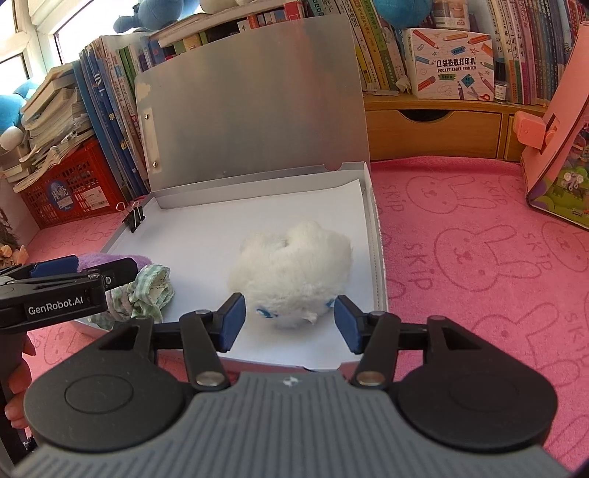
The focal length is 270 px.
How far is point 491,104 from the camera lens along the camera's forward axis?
25.7 cm

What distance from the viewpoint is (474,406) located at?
0.039m

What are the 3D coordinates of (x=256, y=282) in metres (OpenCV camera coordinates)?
(-0.024, 0.033, 0.185)

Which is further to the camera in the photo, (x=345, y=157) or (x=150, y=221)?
(x=150, y=221)

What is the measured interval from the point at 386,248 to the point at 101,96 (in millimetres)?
445

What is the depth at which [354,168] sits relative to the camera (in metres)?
0.295

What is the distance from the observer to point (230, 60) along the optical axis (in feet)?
0.947

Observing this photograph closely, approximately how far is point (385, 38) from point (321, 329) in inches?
14.50

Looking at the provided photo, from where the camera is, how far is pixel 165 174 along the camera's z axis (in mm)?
359

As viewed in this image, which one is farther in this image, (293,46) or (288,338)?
(293,46)

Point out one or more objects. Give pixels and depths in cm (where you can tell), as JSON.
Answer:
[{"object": "white plush toy", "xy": [291, 268], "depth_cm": 18.1}, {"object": "pink cardboard house", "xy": [556, 147]}]

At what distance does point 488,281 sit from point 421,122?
0.218 metres

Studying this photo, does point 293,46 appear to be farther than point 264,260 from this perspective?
Yes

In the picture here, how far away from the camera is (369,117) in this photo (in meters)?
0.312

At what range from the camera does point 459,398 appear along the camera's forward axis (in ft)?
0.142

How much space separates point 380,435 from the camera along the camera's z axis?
0.038 m

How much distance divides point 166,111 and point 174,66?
0.067m

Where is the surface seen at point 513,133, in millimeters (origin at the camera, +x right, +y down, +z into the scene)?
(304, -137, 263)
